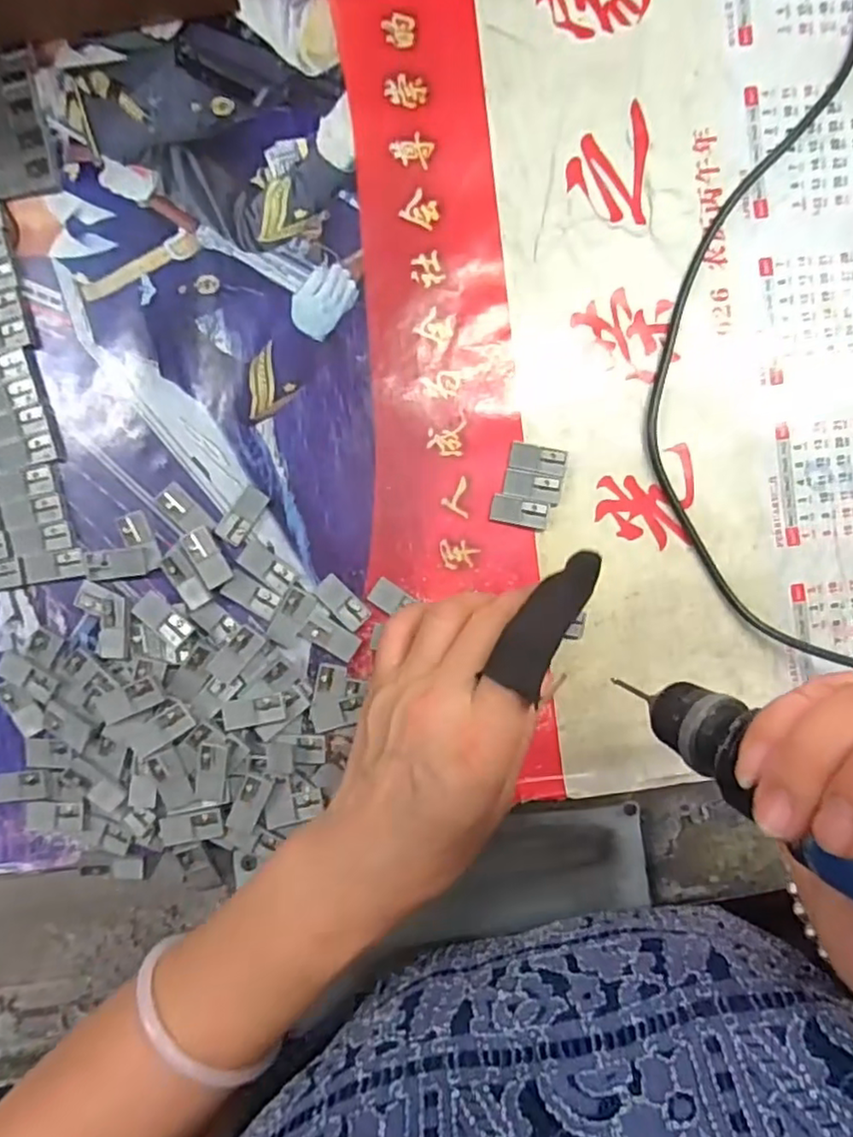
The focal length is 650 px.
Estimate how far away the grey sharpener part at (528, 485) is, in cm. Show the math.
Edge pixels: (504, 481), (560, 493)
Physical size ≈ 2.8 cm
Size in pixels = √((560 − 504)² + (493 − 481)²) = 57 px
Depth = focal length × physical size ÷ size in pixels = 650 × 2.8 ÷ 57 = 31.9 cm
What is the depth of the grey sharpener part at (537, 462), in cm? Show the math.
Edge pixels: (509, 454), (565, 465)
Physical size ≈ 2.8 cm
Size in pixels = √((565 − 509)² + (465 − 454)²) = 57 px
Depth = focal length × physical size ÷ size in pixels = 650 × 2.8 ÷ 57 = 31.9 cm
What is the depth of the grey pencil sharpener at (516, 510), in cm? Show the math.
Edge pixels: (490, 506), (548, 520)
Physical size ≈ 2.9 cm
Size in pixels = √((548 − 490)² + (520 − 506)²) = 60 px
Depth = focal length × physical size ÷ size in pixels = 650 × 2.9 ÷ 60 = 31.4 cm
